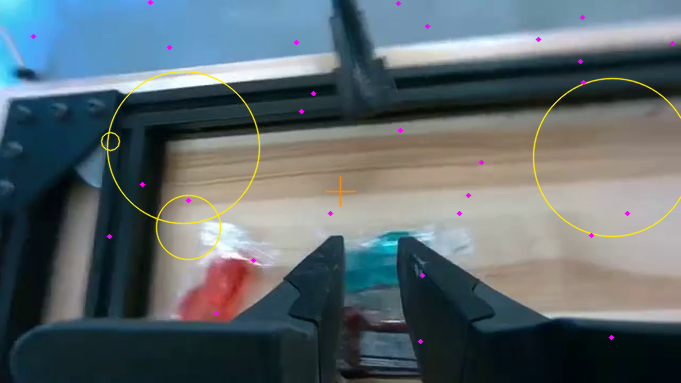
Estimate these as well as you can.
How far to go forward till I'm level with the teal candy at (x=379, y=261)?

1.5 inches

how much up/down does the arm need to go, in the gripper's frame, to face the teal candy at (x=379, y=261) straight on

1.0 inches down

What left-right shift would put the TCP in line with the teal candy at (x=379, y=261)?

0.2 inches right

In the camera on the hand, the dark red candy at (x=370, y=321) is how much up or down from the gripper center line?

1.8 inches down

